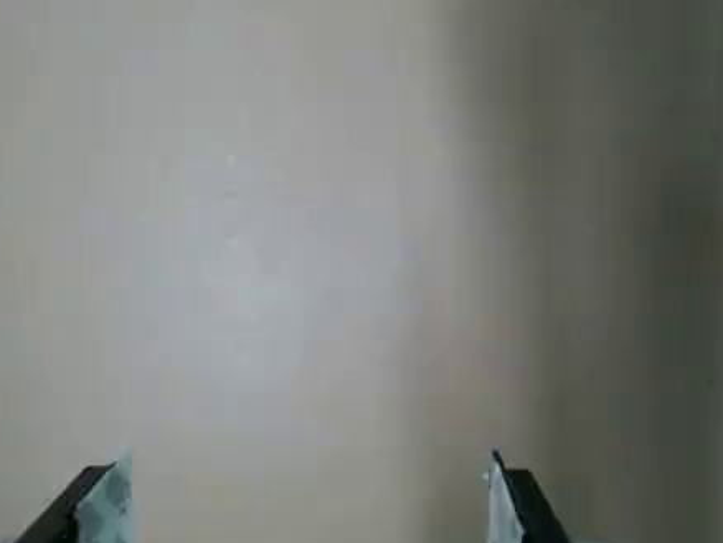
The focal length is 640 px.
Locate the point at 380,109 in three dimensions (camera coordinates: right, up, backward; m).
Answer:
(0.016, 0.140, -0.553)

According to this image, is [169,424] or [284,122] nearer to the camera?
[284,122]

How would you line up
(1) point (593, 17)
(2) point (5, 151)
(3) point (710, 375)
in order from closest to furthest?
1. (1) point (593, 17)
2. (2) point (5, 151)
3. (3) point (710, 375)

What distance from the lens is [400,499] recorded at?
0.653 meters

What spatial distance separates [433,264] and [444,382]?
0.384ft

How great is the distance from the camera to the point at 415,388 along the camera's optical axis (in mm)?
621

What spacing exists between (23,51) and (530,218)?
46.7 cm

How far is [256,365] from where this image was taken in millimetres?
617

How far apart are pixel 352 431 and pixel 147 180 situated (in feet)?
1.011

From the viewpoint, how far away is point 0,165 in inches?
22.42

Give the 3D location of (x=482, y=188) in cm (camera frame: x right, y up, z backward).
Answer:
(10.7, 7.3, -57.0)

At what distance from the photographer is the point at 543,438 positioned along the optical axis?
0.632 m

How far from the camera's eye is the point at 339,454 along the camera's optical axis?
0.641 metres

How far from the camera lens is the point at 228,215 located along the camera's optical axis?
0.579 metres

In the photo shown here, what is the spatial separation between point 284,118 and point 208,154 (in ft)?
0.247

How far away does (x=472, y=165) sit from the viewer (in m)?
0.565

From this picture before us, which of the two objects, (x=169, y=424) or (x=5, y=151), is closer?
(x=5, y=151)

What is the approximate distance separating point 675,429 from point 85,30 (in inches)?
25.87

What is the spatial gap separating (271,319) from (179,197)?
5.54 inches

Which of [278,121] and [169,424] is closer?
[278,121]

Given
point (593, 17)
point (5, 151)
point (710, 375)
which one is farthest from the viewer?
point (710, 375)

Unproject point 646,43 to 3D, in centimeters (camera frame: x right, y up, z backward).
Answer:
(23.7, 19.0, -53.6)

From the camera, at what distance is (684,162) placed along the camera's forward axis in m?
0.561
